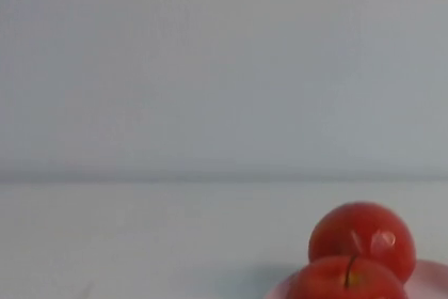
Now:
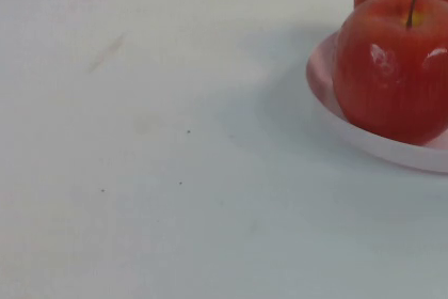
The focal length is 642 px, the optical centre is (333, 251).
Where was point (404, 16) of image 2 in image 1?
[342, 279]
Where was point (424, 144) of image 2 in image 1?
out of view
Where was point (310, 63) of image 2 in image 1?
out of view
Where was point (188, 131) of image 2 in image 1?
out of view
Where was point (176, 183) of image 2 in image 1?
out of view
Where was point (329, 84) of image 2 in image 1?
out of view
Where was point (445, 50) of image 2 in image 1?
out of view
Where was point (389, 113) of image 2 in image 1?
out of view
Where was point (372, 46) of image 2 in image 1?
out of view
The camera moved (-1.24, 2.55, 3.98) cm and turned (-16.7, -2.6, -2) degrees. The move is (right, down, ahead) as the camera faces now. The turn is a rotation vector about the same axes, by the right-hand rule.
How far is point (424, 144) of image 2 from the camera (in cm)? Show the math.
In image 1: out of view, so can't triangulate
Depth by eye ≈ 37.8 cm
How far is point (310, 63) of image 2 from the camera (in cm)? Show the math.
In image 1: out of view, so can't triangulate
Depth by eye ≈ 41.9 cm
